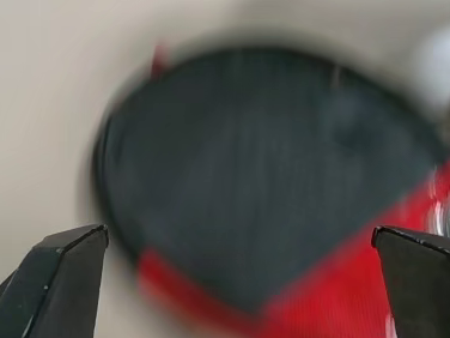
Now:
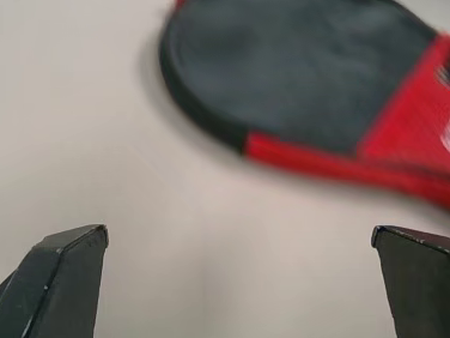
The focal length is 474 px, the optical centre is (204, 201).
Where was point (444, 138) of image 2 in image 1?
hidden
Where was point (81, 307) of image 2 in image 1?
on the gripper
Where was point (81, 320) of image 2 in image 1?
on the gripper
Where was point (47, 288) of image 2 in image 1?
on the gripper
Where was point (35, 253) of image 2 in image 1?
on the gripper
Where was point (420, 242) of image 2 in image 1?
on the gripper
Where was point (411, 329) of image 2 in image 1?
on the gripper
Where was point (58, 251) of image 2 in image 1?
on the gripper
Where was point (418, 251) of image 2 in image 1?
on the gripper
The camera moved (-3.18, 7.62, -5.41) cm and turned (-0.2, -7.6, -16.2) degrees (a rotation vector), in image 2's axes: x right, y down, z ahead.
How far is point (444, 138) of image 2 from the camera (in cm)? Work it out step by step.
In image 1: hidden, so can't triangulate
Depth by eye ≈ 22.8 cm
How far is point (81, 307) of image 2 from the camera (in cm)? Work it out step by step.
In image 1: it moves with the camera, so can't triangulate
Depth by eye ≈ 8.0 cm
